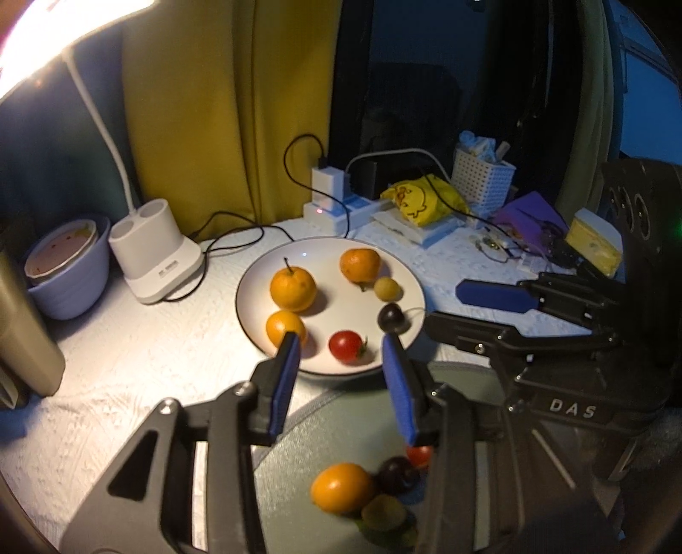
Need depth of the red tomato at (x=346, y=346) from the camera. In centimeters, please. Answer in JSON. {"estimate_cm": 19.1}
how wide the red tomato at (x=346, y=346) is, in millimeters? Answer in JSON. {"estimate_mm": 29}
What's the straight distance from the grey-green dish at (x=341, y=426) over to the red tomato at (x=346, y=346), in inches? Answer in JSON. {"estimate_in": 2.4}
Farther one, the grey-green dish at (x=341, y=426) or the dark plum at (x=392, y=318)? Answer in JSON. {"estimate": "dark plum"}
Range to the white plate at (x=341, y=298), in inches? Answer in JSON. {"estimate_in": 10.3}
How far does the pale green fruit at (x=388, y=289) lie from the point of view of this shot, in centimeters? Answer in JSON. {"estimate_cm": 25.3}
